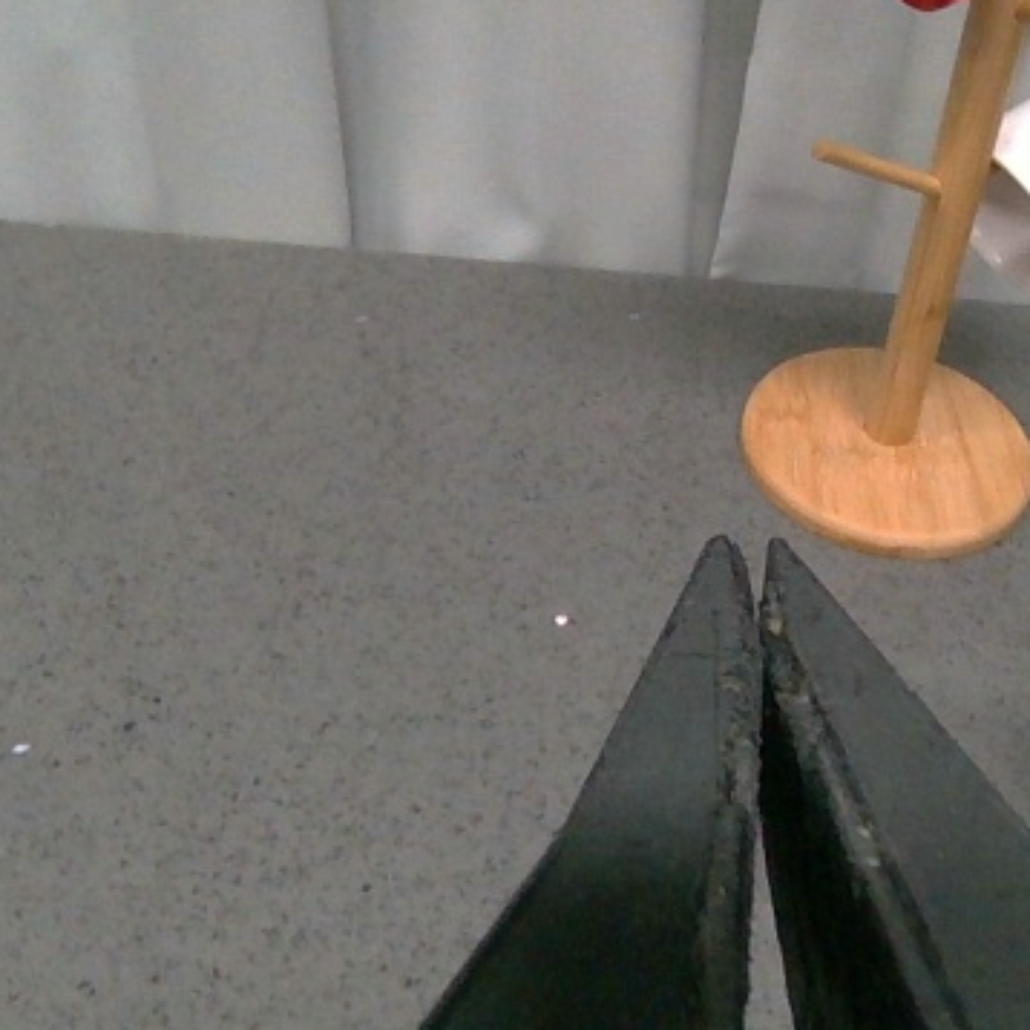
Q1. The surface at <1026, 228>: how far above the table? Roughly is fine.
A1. It's 107 millimetres up.

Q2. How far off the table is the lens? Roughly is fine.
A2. The camera is at 330 millimetres.

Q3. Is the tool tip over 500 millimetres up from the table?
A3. No.

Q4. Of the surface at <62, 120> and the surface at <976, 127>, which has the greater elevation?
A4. It's the surface at <976, 127>.

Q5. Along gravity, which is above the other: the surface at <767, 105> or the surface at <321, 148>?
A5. It's the surface at <767, 105>.

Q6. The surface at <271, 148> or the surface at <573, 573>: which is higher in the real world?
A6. The surface at <271, 148> is higher.

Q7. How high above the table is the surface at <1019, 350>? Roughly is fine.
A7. It's 0 millimetres up.

